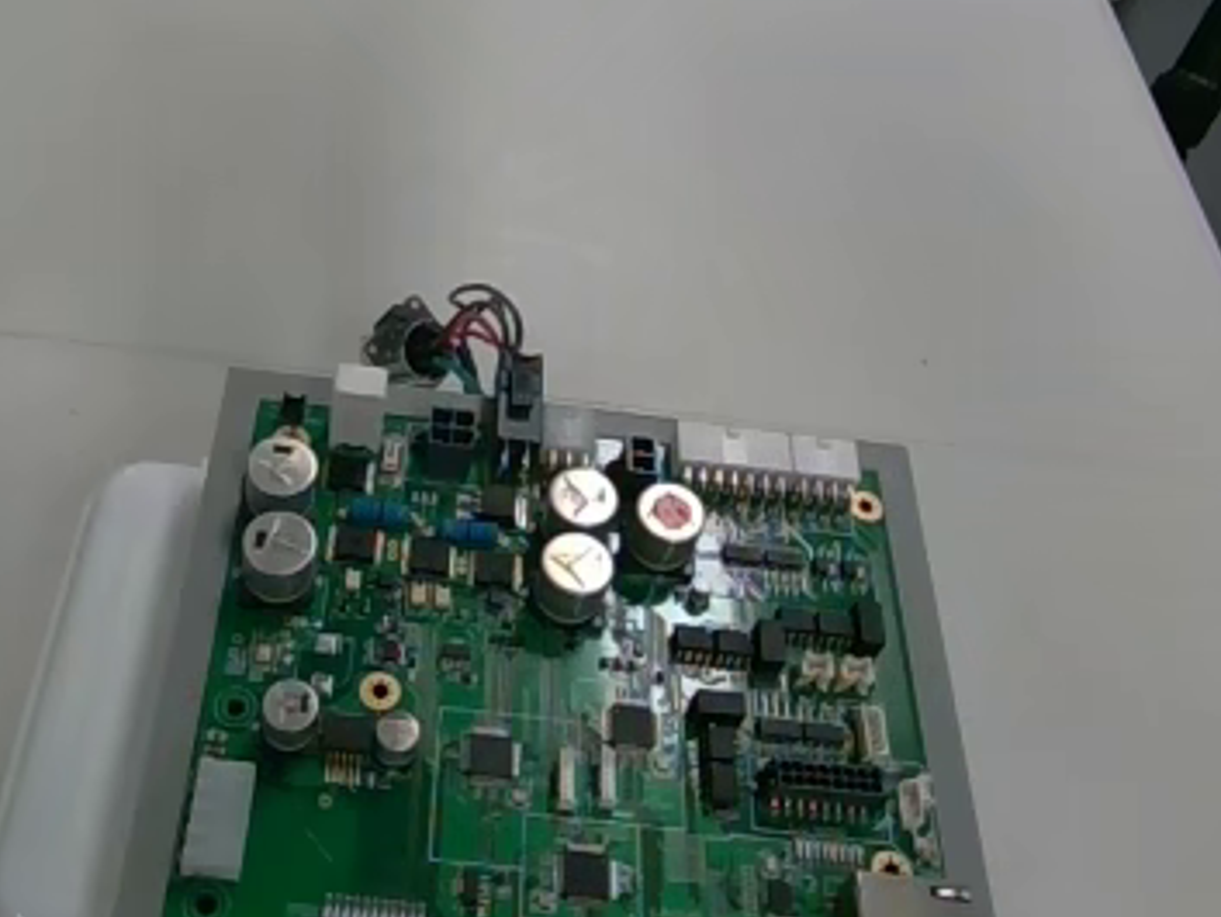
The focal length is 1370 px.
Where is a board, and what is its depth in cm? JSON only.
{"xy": [735, 766], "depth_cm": 31.2}
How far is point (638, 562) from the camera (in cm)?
34.4
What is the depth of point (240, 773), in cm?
29.4
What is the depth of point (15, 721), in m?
0.456
